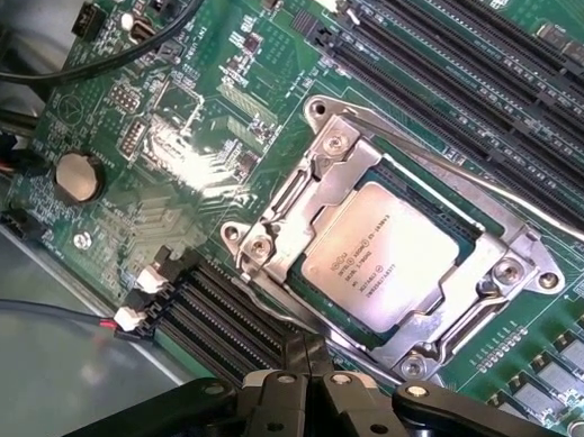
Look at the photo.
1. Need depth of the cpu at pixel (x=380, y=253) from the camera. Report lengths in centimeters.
I'd say 15.1 centimeters.
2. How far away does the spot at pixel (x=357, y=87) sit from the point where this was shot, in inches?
It's about 5.9 inches away.
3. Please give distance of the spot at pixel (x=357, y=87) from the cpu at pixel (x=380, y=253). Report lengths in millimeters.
Roughly 56 millimeters.
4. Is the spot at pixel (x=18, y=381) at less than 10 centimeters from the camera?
no
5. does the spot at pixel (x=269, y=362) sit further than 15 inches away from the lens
no
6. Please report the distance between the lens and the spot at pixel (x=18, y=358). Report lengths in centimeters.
14.6 centimeters, roughly.
